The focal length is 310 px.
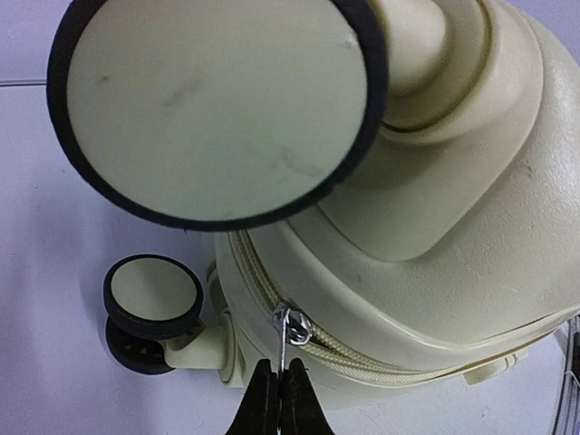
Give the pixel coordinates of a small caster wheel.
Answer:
(152, 290)

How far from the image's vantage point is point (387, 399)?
21.4 centimetres

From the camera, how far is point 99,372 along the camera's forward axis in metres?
0.145

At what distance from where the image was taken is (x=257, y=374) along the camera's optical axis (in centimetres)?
8.0

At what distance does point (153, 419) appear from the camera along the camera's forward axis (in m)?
0.141

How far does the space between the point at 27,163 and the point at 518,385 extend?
0.620m

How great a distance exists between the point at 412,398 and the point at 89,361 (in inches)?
9.98

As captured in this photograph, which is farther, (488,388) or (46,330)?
(488,388)

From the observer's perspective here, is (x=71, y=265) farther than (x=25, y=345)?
Yes

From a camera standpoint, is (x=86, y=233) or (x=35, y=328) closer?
(x=35, y=328)

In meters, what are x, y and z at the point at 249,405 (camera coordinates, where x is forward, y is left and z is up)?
(0.066, 0.008, -0.047)

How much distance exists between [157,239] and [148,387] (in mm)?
116

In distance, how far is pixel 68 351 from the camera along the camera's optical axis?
14.4 centimetres

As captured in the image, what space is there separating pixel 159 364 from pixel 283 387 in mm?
112

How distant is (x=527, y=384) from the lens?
0.293 meters

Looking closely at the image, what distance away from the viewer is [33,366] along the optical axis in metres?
0.125

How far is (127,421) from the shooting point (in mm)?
133

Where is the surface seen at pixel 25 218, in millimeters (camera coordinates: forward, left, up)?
(183, 199, -5)
